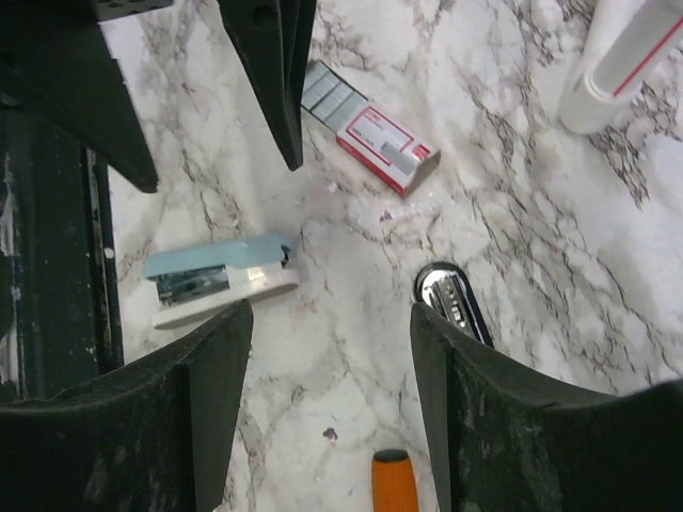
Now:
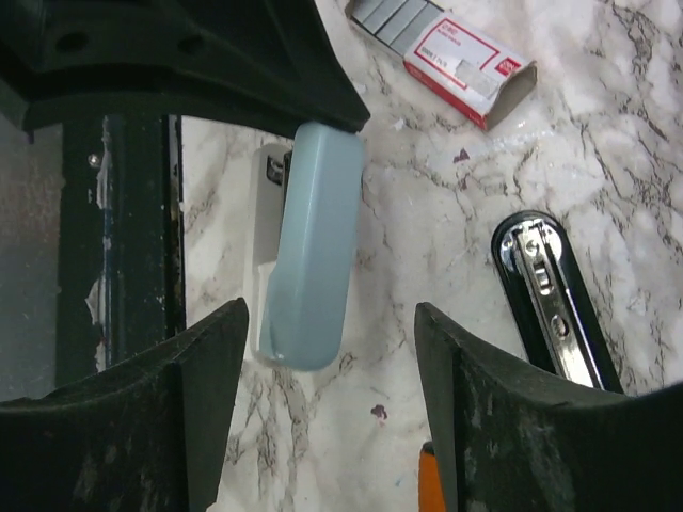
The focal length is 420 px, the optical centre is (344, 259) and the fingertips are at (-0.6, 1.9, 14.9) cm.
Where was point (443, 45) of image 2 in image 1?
[370, 128]
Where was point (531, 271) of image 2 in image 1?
[449, 309]
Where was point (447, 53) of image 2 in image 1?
[373, 135]
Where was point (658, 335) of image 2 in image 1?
[530, 350]
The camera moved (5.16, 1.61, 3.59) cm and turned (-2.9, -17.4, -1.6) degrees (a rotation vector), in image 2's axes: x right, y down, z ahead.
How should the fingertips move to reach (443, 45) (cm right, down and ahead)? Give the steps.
In image 1: (370, 128)
Lens distortion: small
Without the rotation = (370, 128) rotated by (2.9, 17.4, 1.6) degrees = (511, 97)
Disparity in x = 511 - 443 = 68 px
Pixels from centre = 511 - 344 = 167 px
Depth = (focal length * move right - pixels from centre * move ahead) / disparity = (420 * 5.16 - 167 * 3.59) / 68 = (2167.2 - 599.53) / 68 = 1567.67 / 68 = 23.1 cm
Right of the camera = (x - centre x) * depth / focal length = (443 - 344) * 23.1 / 420 = 5.4 cm
Down from the camera = (y - centre y) * depth / focal length = (45 - 259) * 23.1 / 420 = -11.8 cm
From the fingertips = (right, down, depth) - fingertips = (5.4, -11.8, 23.1) - (-0.6, 1.9, 14.9) = (6.0, -13.7, 8.2) cm
Between the fingers? no
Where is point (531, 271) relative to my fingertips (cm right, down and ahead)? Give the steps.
In image 1: (449, 309)
Lens distortion: small
Without the rotation = (449, 309) rotated by (2.9, 17.4, 1.6) degrees = (598, 298)
Disparity in x = 598 - 531 = 67 px
Pixels from centre = 598 - 344 = 254 px
Depth = (focal length * move right - pixels from centre * move ahead) / disparity = (420 * 5.16 - 254 * 3.59) / 67 = (2167.2 - 911.86) / 67 = 1255.34 / 67 = 18.7 cm
Right of the camera = (x - centre x) * depth / focal length = (531 - 344) * 18.7 / 420 = 8.3 cm
Down from the camera = (y - centre y) * depth / focal length = (271 - 259) * 18.7 / 420 = 0.5 cm
From the fingertips = (right, down, depth) - fingertips = (8.3, 0.5, 18.7) - (-0.6, 1.9, 14.9) = (8.9, -1.4, 3.8) cm
Between the fingers? no
